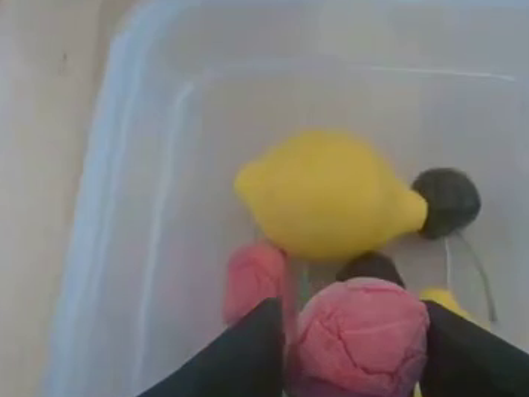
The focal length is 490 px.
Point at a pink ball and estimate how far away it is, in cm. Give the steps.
Pixel: (357, 350)
Edge pixels: (299, 332), (420, 374)
Span in pixels = √((420 − 299)² + (374 − 332)²) = 128 px
Real span ≈ 2.5 cm
Distance = focal length × real span ÷ span in pixels = 490 × 2.5 ÷ 128 = 9.6 cm
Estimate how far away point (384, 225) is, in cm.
14.9
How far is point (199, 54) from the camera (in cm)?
21.5
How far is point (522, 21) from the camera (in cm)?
21.5
